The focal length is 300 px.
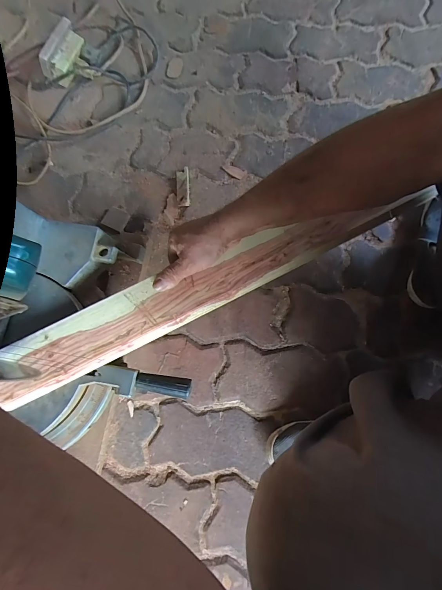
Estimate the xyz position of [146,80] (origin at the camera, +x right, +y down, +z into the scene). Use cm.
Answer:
(-16.9, -48.7, 67.2)

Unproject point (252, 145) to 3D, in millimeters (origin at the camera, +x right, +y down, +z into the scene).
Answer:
(68, -324, 641)

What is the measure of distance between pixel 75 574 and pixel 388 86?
0.92m

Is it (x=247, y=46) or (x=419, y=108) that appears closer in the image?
(x=419, y=108)

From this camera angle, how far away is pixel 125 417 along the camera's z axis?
1.703 ft

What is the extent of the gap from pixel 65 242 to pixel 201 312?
244 mm

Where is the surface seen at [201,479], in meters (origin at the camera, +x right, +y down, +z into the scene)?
(-0.032, 0.309, 0.496)

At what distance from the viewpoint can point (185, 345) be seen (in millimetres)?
549

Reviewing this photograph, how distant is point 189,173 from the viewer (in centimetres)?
62.8

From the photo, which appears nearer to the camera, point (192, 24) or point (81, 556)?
point (81, 556)

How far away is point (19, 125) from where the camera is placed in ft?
2.19

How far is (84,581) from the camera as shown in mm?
104

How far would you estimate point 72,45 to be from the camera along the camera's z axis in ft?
2.11

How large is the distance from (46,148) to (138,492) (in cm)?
69.9

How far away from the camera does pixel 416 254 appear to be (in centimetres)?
58.8

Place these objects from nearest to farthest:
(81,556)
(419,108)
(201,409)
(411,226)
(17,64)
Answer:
(81,556)
(419,108)
(201,409)
(411,226)
(17,64)

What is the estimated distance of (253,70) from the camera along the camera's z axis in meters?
0.68

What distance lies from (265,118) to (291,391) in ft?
1.90

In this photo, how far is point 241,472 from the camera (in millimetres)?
499

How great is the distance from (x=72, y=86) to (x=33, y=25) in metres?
0.21

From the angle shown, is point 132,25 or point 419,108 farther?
point 132,25

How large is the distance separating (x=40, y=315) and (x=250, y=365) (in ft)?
1.15

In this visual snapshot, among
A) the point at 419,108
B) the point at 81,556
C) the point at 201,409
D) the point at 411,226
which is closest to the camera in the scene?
the point at 81,556
